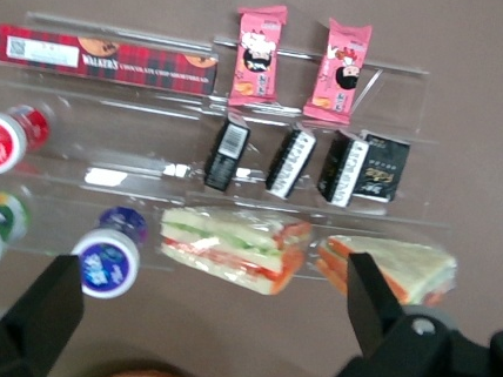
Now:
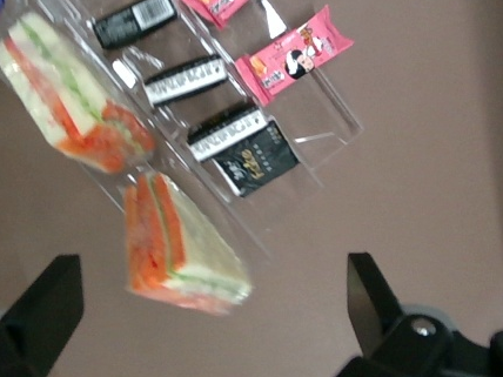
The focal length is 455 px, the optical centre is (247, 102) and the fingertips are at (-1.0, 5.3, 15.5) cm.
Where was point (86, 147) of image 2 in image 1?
[285, 275]
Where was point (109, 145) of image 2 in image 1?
[293, 256]
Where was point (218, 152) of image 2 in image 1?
[352, 189]
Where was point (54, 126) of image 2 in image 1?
[257, 280]
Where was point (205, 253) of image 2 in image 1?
[410, 271]
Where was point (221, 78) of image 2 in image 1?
[313, 143]
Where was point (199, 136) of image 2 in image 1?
[331, 191]
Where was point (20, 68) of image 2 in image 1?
[195, 255]
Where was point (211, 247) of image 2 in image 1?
[407, 260]
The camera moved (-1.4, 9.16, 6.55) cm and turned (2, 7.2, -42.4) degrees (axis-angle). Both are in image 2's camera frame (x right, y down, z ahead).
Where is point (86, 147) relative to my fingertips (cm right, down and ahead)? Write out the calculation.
Same point in image 1: (285, 275)
Lens distortion: small
Corrected for the turn = (285, 275) rotated by (-2, -7.2, 42.4) degrees = (97, 254)
Disparity in y = 254 - 147 = 107 px
Pixels from centre = 254 - 102 = 152 px
Depth = (focal length * move down - pixels from centre * move ahead) / disparity = (455 * 9.16 - 152 * 6.55) / 107 = (4167.8 - 995.6) / 107 = 3172.2 / 107 = 29.6 cm
Right of the camera = (x - centre x) * depth / focal length = (86 - 247) * 29.6 / 455 = -10.5 cm
Down from the camera = (y - centre y) * depth / focal length = (147 - 102) * 29.6 / 455 = 2.9 cm
Offset = (right, down, depth) - fingertips = (-10.5, 2.9, 29.6) - (-1.0, 5.3, 15.5) = (-9.5, -2.4, 14.1) cm
Would closing now pinch that exact spot? no
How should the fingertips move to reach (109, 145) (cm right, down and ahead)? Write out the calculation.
Same point in image 1: (293, 256)
Lens distortion: small
Corrected for the turn = (293, 256) rotated by (-2, -7.2, 42.4) degrees = (117, 244)
Disparity in y = 244 - 145 = 99 px
Pixels from centre = 244 - 102 = 142 px
Depth = (focal length * move down - pixels from centre * move ahead) / disparity = (455 * 9.16 - 142 * 6.55) / 99 = (4167.8 - 930.1) / 99 = 3237.7 / 99 = 32.7 cm
Right of the camera = (x - centre x) * depth / focal length = (109 - 247) * 32.7 / 455 = -9.9 cm
Down from the camera = (y - centre y) * depth / focal length = (145 - 102) * 32.7 / 455 = 3.1 cm
Offset = (right, down, depth) - fingertips = (-9.9, 3.1, 32.7) - (-1.0, 5.3, 15.5) = (-8.9, -2.2, 17.2) cm
Would closing now pinch that exact spot? no
